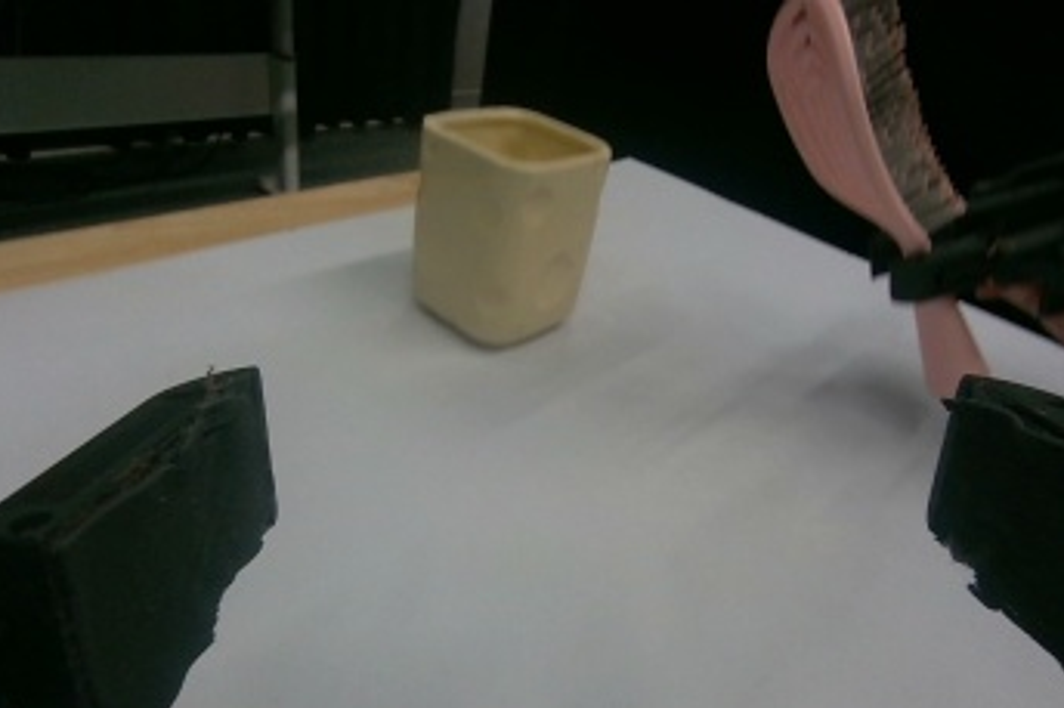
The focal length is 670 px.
breadth of the cup: 97 mm
Euclidean distance the cup seen at 511,165 to the brush seen at 836,60: 143 mm
farther item, the cup vs the brush: the cup
true length of the cup: 142 mm
